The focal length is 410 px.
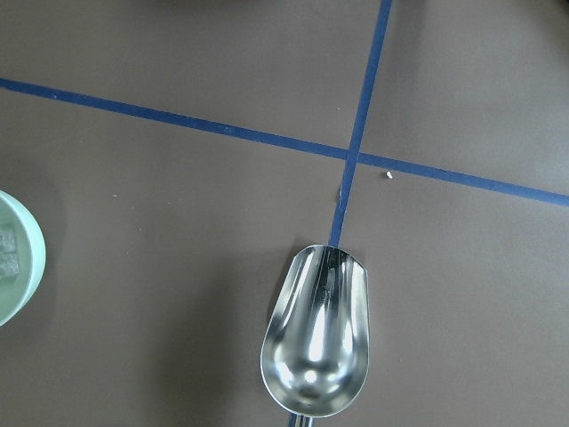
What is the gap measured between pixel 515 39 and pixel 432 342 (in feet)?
0.98

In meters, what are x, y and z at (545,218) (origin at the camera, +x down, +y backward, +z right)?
(0.006, -0.396, 0.251)

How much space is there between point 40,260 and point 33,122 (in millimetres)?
130

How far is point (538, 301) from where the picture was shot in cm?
40.0

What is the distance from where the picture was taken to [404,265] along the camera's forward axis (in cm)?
39.8

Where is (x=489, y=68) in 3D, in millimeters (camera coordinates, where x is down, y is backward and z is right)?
(-136, -389, 193)

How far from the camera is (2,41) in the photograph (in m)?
0.38

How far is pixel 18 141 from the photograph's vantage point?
388 millimetres

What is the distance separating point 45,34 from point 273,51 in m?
0.21

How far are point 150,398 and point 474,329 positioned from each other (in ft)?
1.06

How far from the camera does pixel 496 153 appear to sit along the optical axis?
15.47 inches

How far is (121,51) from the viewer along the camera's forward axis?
15.16 inches

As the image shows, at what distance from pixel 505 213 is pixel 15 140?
1.551 ft

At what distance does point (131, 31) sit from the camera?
38.4cm

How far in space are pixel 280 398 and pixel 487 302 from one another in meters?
0.22

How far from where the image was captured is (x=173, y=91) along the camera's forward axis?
0.39m

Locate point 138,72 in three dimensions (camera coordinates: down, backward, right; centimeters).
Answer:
(-13.1, -38.6, -13.8)

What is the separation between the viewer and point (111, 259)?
15.53 inches
